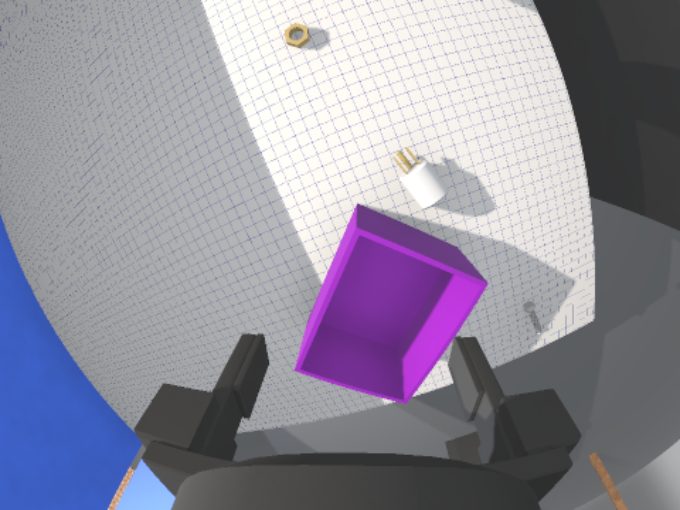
Guess how far pixel 347,159 is from the lens. [inches] Spell it out. -> ten inches
I'm checking: the charger seen at 421,180 further than 6 inches from the camera? Return a boolean. -> true
Could you tell me how far apart the charger seen at 421,180 and the bolt seen at 531,315 really are? [inches] Spell it out. -> eight inches
What distance separates the bolt seen at 531,315 from the camera? [inches] Spell it out. -> eleven inches
Who is nearer to the camera, the nut seen at 295,29 or the bin seen at 387,308? -> the nut
Compare pixel 293,60 with pixel 216,378: which one is closer to the camera? -> pixel 293,60
